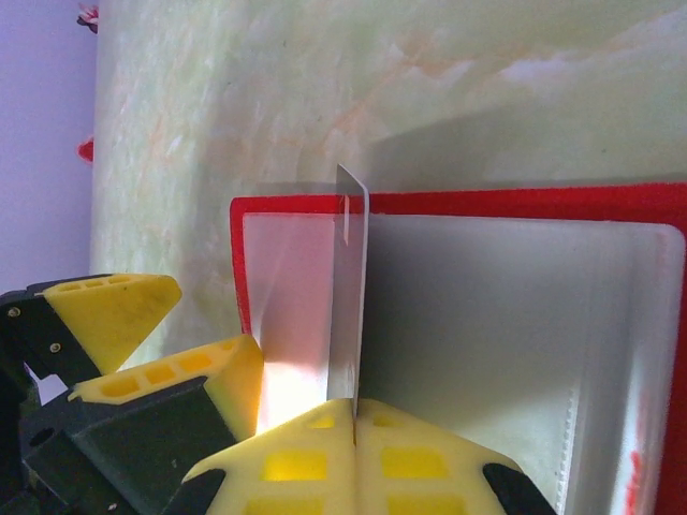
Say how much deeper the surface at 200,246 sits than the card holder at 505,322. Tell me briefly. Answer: Estimated 14.1 centimeters.
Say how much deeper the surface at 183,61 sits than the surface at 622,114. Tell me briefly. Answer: Estimated 18.1 centimeters.
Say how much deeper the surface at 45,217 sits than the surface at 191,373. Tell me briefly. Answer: Estimated 40.1 centimeters.
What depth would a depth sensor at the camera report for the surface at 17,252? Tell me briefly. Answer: 52.2 centimeters or so.
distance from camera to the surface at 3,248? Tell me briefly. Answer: Roughly 51.4 centimeters.
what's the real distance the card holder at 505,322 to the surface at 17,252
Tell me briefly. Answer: Roughly 62.4 centimeters.
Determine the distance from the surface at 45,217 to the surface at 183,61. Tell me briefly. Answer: Somewhere around 40.8 centimeters.
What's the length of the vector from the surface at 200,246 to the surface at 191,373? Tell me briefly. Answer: roughly 10.8 centimeters
